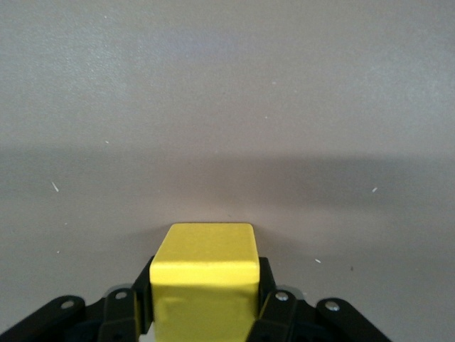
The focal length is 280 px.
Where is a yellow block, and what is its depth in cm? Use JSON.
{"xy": [204, 267], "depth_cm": 12.3}
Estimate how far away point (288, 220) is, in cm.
16.9
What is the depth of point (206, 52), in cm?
15.0
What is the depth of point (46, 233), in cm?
17.2
